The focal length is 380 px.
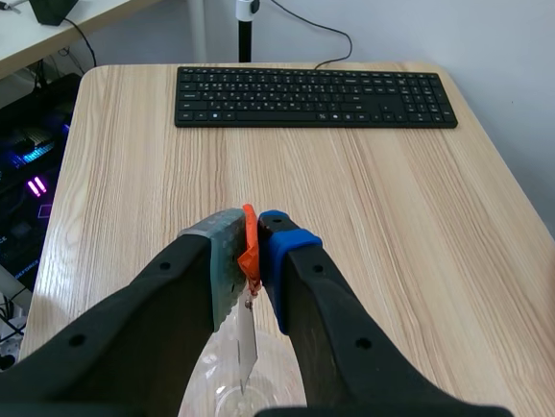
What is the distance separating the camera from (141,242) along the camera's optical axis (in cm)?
41.2

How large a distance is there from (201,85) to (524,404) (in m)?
0.541

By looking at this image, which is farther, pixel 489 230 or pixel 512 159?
pixel 512 159

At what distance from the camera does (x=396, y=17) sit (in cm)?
64.3

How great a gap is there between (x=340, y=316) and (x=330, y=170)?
432 mm

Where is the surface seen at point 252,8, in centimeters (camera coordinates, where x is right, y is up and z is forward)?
(-3.9, 31.1, 58.6)

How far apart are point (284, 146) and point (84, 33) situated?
420 millimetres

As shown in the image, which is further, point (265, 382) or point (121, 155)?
point (121, 155)

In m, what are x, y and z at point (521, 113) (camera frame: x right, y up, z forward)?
(0.411, 0.159, 0.615)

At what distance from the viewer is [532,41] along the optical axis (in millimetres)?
545

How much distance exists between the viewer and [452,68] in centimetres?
63.7

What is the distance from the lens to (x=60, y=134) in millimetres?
827

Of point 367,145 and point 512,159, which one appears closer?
point 367,145

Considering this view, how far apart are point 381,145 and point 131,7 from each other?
52.5 cm

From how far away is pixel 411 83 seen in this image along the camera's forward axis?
0.590 meters

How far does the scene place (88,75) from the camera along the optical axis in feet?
1.862

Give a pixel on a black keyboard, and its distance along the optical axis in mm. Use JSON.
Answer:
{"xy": [312, 98], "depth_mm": 552}

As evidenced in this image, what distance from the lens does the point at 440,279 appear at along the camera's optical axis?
0.412 metres
